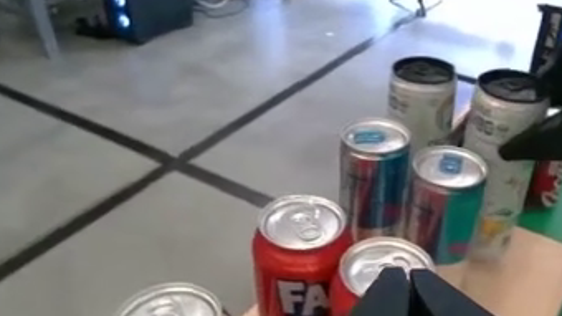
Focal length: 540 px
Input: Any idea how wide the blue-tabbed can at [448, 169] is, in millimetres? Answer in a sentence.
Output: The physical width of the blue-tabbed can at [448, 169] comes out to 50 millimetres.
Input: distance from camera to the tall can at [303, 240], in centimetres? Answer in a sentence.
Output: In this image, the depth of the tall can at [303, 240] is roughly 32.1 centimetres.
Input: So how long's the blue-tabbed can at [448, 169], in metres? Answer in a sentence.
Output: End to end, the blue-tabbed can at [448, 169] spans about 0.086 metres.
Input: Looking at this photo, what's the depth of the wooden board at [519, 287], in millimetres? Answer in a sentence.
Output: The wooden board at [519, 287] appears at a camera distance of 470 millimetres.
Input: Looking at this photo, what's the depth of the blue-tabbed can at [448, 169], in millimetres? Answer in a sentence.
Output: In camera coordinates, the blue-tabbed can at [448, 169] has a depth of 370 millimetres.
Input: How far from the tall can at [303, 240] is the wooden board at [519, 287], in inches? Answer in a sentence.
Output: The distance separating the wooden board at [519, 287] and the tall can at [303, 240] is roughly 9.3 inches.
